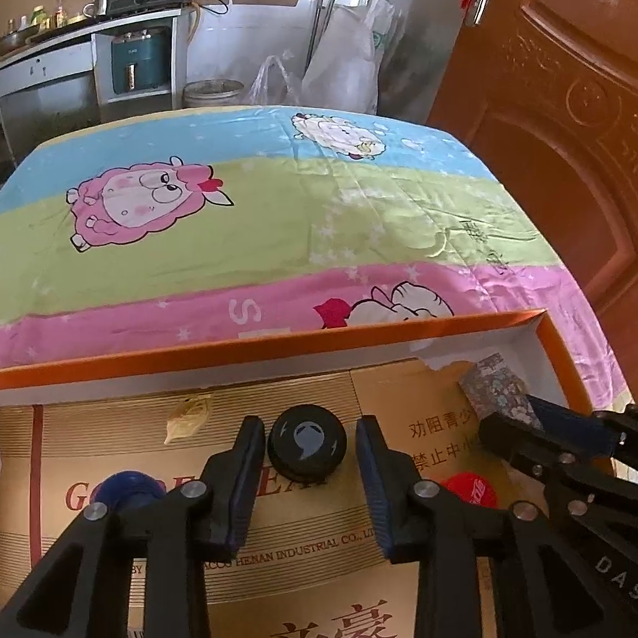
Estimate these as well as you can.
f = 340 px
What's the grasp width for the black round lid? Answer in meters. Roughly is fine. 0.03
Along the viewing direction, how far away is the black round lid? Answer in meters. Roughly is fine. 0.12
what is distance between the orange-rimmed cardboard box at pixel (308, 564) and the black round lid at pixel (308, 439)
Answer in meters. Roughly is fine. 0.05
